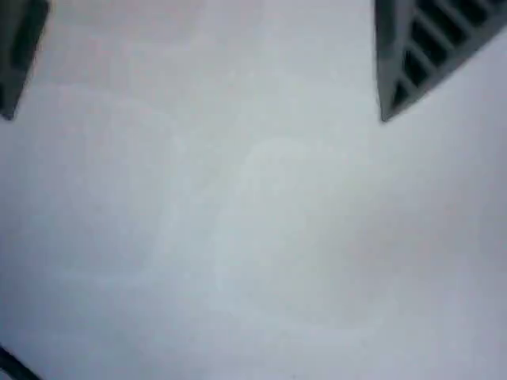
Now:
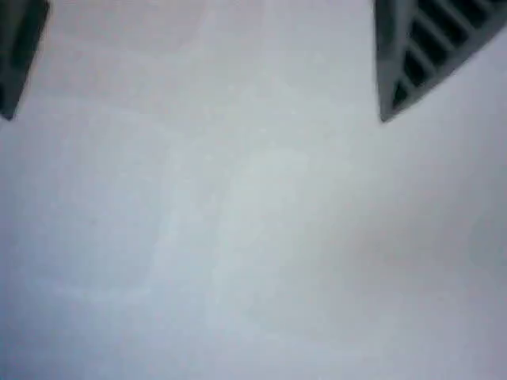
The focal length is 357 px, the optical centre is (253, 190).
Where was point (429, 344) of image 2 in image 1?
[427, 349]
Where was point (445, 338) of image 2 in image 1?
[443, 343]
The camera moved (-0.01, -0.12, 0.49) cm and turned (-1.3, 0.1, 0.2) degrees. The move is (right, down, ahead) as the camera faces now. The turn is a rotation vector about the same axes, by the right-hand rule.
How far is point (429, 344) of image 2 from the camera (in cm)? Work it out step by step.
In image 1: (427, 349)
Lens distortion: small
With the camera's turn undone = (427, 349) rotated by (1.3, -0.1, -0.2) degrees = (425, 339)
Disparity in y = 339 - 344 = -5 px, too small to triangulate
Estimated depth ≈ 21.7 cm
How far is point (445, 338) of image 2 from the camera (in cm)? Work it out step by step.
In image 1: (443, 343)
Lens distortion: small
With the camera's turn undone = (443, 343) rotated by (1.3, -0.1, -0.2) degrees = (441, 333)
Disparity in y = 333 - 338 = -5 px, too small to triangulate
Estimated depth ≈ 21.7 cm
